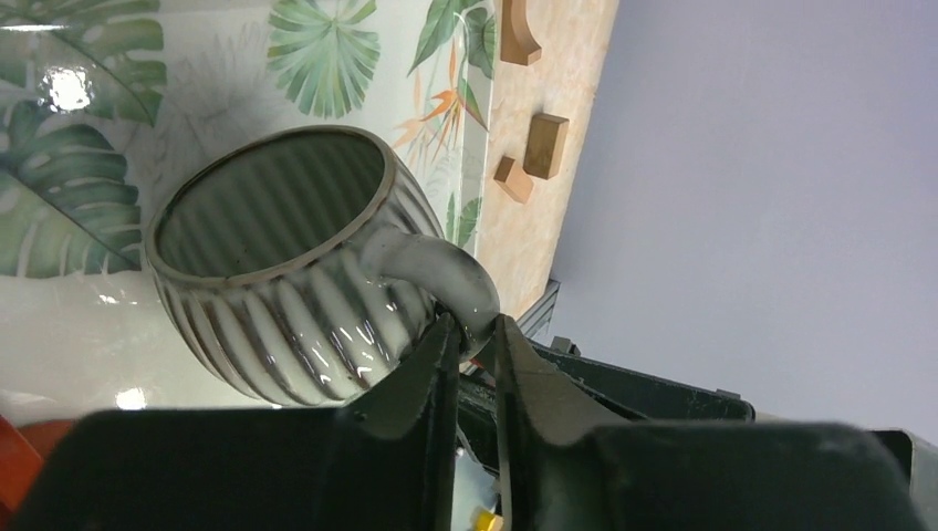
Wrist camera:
Query: If I widen the canvas only on the side opposite where the striped mug lies relative to the gripper, do I extend the left or right edge?
Result: Right
Query: If the striped mug were shoved to the right across the picture, would it head toward the edge or the middle?
Result: The middle
Query: After exchanging the two side halves of this picture, would the right half contain the part of the leaf-print tray at pixel (147, 83)?
Result: Yes
Query: Which half of the frame is the better place to drop a tool that must not touch the part of the leaf-print tray at pixel (147, 83), left or right?
Result: Right
